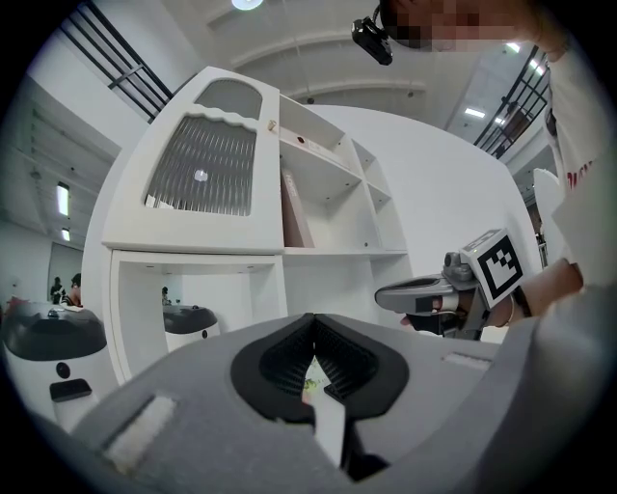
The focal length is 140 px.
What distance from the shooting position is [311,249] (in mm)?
322

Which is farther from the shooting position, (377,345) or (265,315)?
(265,315)

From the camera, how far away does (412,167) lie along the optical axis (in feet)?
2.613

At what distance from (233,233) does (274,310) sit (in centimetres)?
15.8

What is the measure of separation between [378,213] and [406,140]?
724 mm

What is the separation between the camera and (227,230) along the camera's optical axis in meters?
0.211

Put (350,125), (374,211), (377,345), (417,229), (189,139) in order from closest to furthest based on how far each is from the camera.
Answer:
1. (377,345)
2. (189,139)
3. (374,211)
4. (417,229)
5. (350,125)

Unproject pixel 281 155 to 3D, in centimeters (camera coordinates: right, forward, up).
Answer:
(-8.6, 40.7, 27.7)

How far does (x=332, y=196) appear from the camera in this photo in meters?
0.674

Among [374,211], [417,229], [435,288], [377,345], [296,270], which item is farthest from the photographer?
[296,270]

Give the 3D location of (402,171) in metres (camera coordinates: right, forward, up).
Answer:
(0.622, 0.819, 0.494)

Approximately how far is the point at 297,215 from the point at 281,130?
0.267 meters

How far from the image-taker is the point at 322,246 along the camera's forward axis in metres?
0.674

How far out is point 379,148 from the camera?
945mm

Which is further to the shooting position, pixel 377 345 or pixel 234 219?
pixel 234 219

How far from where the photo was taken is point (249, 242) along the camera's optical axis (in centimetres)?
22.7

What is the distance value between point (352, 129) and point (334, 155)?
100.0 centimetres

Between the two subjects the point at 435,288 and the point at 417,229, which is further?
the point at 417,229

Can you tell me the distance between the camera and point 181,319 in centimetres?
62.5

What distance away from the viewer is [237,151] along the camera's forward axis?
10.25 inches

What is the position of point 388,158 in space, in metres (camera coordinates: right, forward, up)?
(0.566, 0.889, 0.624)

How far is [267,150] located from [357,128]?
1.283 m

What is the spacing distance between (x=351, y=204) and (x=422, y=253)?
47.4cm
